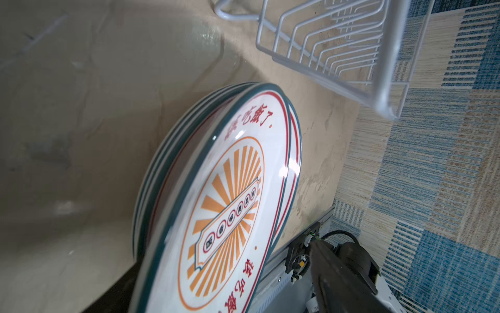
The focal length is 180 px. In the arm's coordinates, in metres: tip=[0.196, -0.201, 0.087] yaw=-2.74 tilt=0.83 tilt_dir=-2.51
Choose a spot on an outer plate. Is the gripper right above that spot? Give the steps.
Outer plate: at (176, 270)
Going straight down, the gripper lands at: (209, 229)
Offset right in the picture ≈ -0.028 m
Offset up in the picture ≈ 0.001 m
Picture right, in the arm's axes = (cos(yaw), sin(yaw)) = (cos(-2.74), sin(-2.74)) = (-0.920, -0.391)
Picture up, in the arm's axes = (-sin(yaw), cos(yaw)) = (0.391, -0.920)
Move = offset right × picture right + offset up × picture up = -0.028 × (-0.920, -0.391) + 0.001 × (0.391, -0.920) = (0.026, 0.010) m
Goal = tip + move = (0.196, -0.201) + (0.026, 0.010) = (0.222, -0.191) m
Distance to move = √(0.026² + 0.010²) = 0.028 m
Lined up (within 0.02 m)? 0.028 ≥ 0.02, so no
